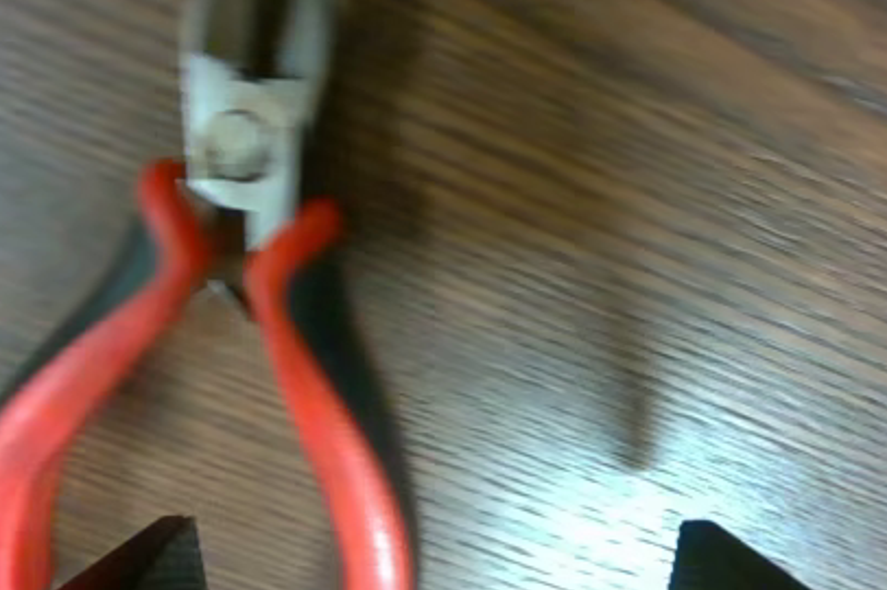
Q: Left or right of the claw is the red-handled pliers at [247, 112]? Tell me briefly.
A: The red-handled pliers at [247, 112] lie to the gripper's left.
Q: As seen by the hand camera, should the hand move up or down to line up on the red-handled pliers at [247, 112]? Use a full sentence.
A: To line up on the red-handled pliers at [247, 112], the camera view shows the gripper should go up.
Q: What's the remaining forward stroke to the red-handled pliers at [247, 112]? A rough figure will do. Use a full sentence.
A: Moving straight along its axis, the tool tip reaches the level of the red-handled pliers at [247, 112] after 1 cm.
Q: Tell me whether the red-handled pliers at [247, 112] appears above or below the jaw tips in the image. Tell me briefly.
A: In the image, the red-handled pliers at [247, 112] is above the jaw tips.
